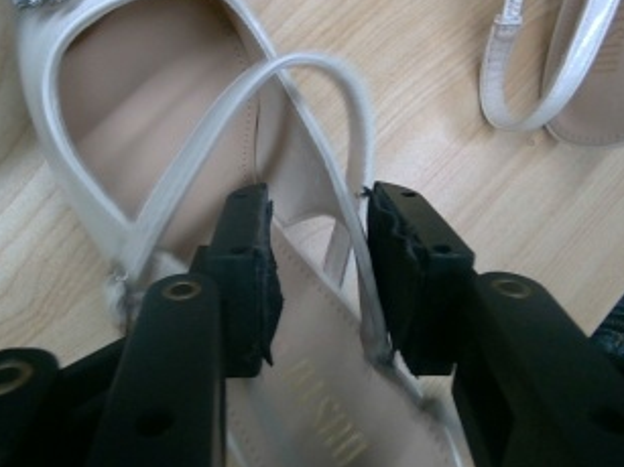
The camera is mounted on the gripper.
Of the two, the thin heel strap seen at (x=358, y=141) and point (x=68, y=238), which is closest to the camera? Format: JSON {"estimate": "point (x=68, y=238)"}
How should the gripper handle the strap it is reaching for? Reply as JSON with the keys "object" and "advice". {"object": "thin shoe strap", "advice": "Close the jaws gently and move it slowly, so the strap isn't stretched, creased or torn from the shoe."}
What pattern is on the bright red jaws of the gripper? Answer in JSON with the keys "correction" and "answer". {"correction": "The gripper's jaws are black, not bright red.", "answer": "They look plain, with no printed pattern."}
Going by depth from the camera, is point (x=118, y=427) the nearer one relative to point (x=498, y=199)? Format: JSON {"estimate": true}
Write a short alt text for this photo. A black gripper reaches for the thin strap of a pale shoe lying on a light wood surface.
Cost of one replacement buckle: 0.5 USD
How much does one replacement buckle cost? One replacement buckle costs 0.5 USD.
